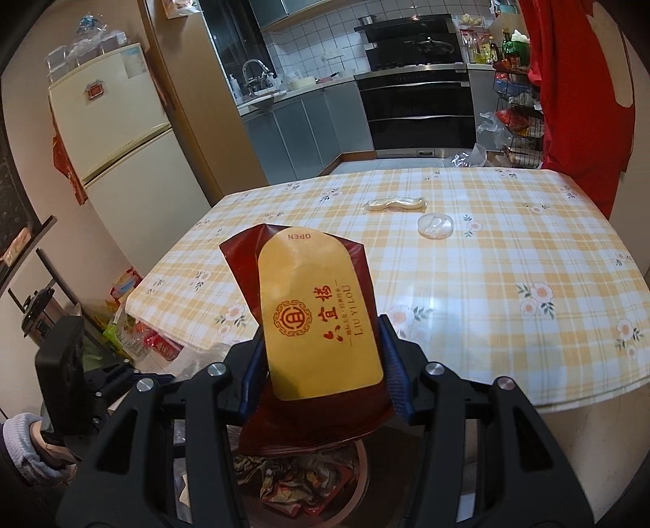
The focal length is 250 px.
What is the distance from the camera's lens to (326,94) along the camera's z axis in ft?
5.917

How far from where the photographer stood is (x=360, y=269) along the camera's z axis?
11.9cm

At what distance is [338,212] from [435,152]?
67.37 inches

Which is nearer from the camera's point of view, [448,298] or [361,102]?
[448,298]

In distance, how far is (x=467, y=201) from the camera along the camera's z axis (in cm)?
44.4

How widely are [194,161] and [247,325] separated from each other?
3.117 ft

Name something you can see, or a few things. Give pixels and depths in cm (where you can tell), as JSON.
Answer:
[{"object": "round bin", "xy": [362, 479]}, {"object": "dark red pouch", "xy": [313, 325], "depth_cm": 9.8}, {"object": "table", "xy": [528, 252], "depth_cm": 30.0}, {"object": "wrapped packet", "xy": [394, 204], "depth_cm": 48.8}]

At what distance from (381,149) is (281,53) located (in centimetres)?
162.1

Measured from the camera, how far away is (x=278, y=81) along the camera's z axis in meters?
2.116

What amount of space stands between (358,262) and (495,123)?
5.063ft

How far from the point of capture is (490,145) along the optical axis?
1222 millimetres

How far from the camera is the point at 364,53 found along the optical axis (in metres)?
1.803

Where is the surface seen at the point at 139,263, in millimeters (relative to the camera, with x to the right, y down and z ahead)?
(-766, 14, 825)

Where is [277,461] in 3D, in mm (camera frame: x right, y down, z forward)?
(-82, 342, 317)

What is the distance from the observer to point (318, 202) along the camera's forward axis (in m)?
0.608

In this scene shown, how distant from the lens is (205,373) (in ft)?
0.237

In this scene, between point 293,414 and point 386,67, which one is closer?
point 293,414

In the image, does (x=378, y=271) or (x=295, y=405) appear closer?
(x=295, y=405)
